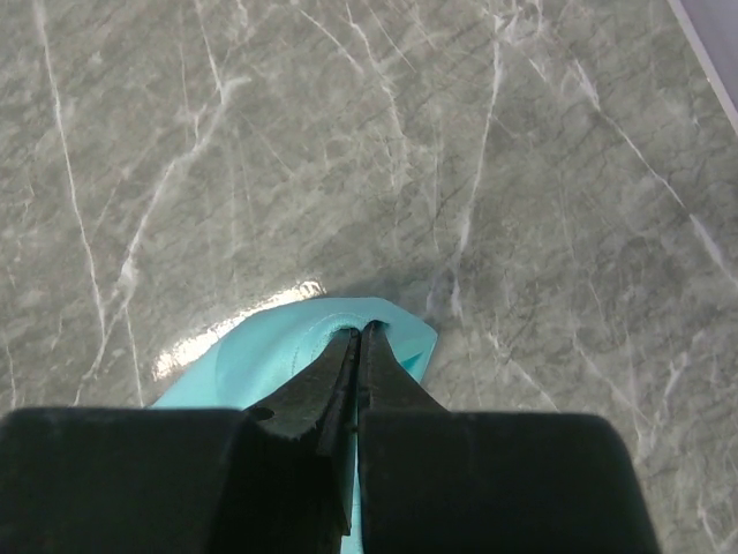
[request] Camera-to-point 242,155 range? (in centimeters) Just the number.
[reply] 28.7
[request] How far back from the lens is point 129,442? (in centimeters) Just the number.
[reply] 3.2
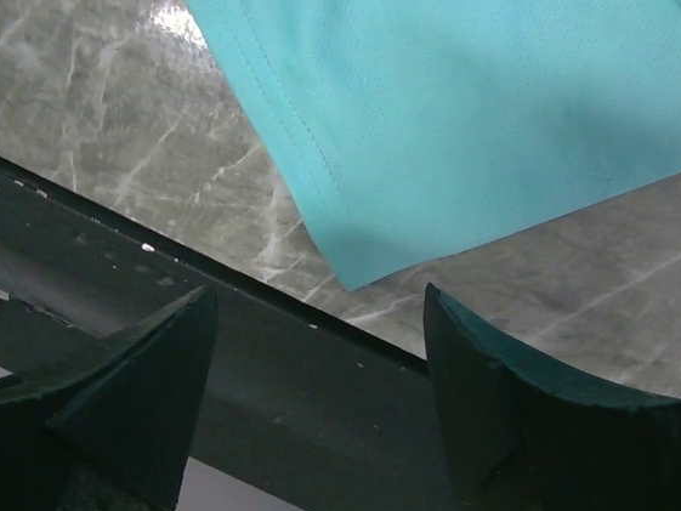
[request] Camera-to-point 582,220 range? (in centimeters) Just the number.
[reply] 16.2
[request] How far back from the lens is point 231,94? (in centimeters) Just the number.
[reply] 16.7
